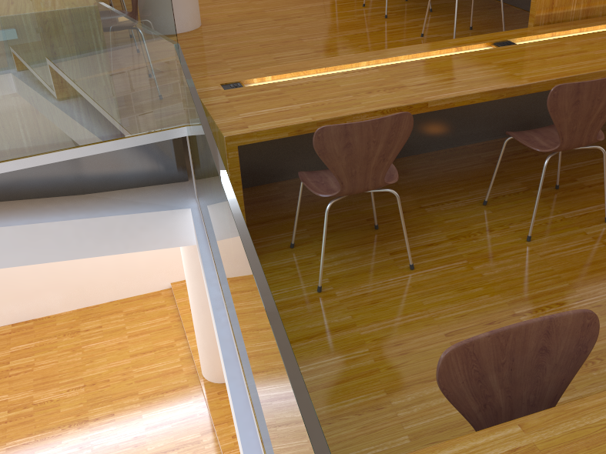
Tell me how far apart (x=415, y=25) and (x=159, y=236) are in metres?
2.40

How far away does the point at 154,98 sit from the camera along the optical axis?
321 centimetres

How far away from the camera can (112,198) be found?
139 inches

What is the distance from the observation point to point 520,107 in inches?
153

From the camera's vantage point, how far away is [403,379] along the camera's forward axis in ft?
7.45

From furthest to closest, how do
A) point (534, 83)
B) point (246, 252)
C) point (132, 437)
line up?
1. point (132, 437)
2. point (534, 83)
3. point (246, 252)

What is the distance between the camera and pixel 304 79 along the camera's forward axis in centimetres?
313

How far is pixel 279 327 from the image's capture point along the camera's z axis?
1324 mm

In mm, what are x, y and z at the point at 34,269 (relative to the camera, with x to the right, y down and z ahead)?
(-2908, 464, 7409)

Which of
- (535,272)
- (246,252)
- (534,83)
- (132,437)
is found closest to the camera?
(246,252)

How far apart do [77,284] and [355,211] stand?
5.23 m

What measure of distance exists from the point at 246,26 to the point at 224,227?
10.6 ft

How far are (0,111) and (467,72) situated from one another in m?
2.06

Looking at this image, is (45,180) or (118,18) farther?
(45,180)

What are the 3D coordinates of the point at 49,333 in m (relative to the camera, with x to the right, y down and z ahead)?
(-2.76, 1.16, 7.44)

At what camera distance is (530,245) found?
9.67 ft

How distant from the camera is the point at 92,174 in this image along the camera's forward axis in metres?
3.51

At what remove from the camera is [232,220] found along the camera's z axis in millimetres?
1740

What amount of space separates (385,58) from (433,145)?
68cm

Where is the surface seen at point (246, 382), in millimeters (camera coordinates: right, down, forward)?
(-189, 524, 2281)

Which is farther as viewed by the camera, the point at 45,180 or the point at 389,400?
the point at 45,180

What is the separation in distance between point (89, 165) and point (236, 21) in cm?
209

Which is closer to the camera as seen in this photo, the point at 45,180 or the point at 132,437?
the point at 45,180
